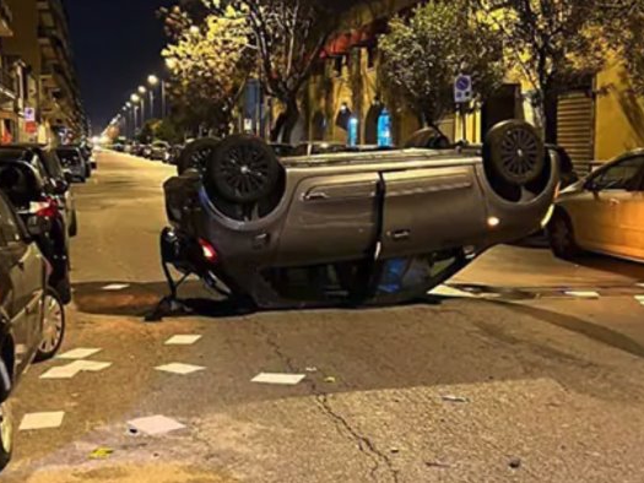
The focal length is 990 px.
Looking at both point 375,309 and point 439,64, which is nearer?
point 375,309

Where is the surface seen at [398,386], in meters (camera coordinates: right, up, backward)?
(0.54, -1.03, -7.06)

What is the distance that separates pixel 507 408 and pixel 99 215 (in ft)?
61.3

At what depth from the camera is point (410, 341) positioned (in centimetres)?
857

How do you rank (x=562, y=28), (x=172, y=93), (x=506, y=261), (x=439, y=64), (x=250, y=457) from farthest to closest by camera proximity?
1. (x=172, y=93)
2. (x=439, y=64)
3. (x=562, y=28)
4. (x=506, y=261)
5. (x=250, y=457)

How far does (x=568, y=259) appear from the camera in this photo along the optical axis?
14.6 meters

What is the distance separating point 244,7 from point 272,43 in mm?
1725

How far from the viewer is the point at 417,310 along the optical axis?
1004cm

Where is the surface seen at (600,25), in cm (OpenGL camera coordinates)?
(501, 390, -1804)

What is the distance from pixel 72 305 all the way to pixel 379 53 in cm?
2869

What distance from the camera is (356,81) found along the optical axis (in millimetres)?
43965

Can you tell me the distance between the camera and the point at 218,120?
66022 millimetres

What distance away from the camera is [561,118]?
2659 cm

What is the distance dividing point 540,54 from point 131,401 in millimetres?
14541

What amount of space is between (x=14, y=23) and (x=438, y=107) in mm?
52890

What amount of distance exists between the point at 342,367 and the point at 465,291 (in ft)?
13.4

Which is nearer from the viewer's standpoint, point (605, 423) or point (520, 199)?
point (605, 423)

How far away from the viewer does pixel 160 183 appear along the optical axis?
41.5 metres

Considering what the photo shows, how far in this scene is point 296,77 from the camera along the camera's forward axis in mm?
39143

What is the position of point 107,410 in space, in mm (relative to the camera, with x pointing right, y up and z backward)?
(-1414, -1111, -6514)

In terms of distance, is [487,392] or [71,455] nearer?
[71,455]

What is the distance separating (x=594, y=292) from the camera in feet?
37.3

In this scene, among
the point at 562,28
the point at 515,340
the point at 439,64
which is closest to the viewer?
the point at 515,340
